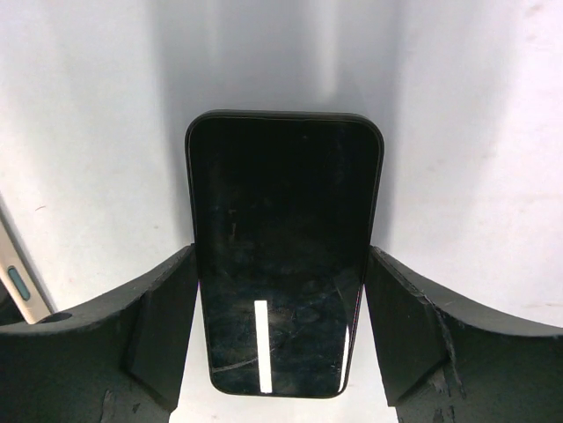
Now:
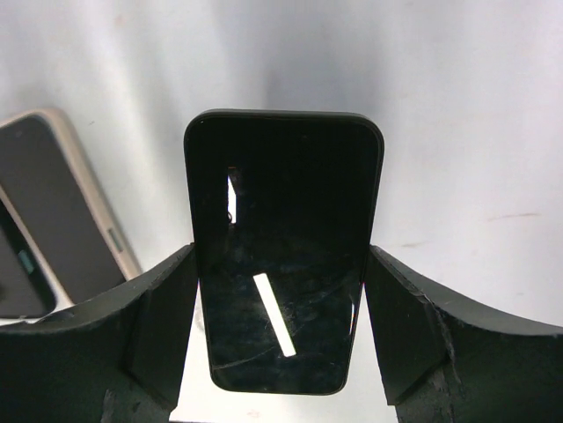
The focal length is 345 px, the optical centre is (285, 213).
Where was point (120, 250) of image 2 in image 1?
[26, 297]
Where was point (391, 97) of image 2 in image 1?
[470, 154]
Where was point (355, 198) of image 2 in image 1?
moved
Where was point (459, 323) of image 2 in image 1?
on the gripper
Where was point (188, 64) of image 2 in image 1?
[184, 42]
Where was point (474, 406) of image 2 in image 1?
on the gripper
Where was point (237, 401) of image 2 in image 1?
out of view
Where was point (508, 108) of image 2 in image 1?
out of view
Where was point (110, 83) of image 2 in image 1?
[31, 37]
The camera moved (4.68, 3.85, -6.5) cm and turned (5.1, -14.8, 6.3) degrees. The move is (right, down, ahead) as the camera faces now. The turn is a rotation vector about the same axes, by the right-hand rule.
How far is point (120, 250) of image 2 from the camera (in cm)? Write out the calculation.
In image 1: (26, 297)
Lens distortion: small
Without the rotation = (26, 297) rotated by (-5.1, 14.8, -6.3) degrees = (151, 337)
Parallax in y = 337 − 250 = 87 px
Pixels from centre = 337 − 213 = 124 px
Depth = (focal length × move down − pixels from centre × move ahead) / parallax = (345 × 3.85 − 124 × (-6.5)) / 87 = (1328.25 − (-806)) / 87 = 2134.25 / 87 = 24.5 cm
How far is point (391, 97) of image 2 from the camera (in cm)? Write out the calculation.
In image 1: (470, 154)
Lens distortion: small
Without the rotation = (470, 154) rotated by (-5.1, 14.8, -6.3) degrees = (594, 148)
Parallax in x = 594 − 391 = 203 px
Pixels from centre = 594 − 285 = 309 px
Depth = (focal length × move right − pixels from centre × move ahead) / parallax = (345 × 4.68 − 309 × (-6.5)) / 203 = (1614.6 − (-2008.5)) / 203 = 3623.1 / 203 = 17.8 cm
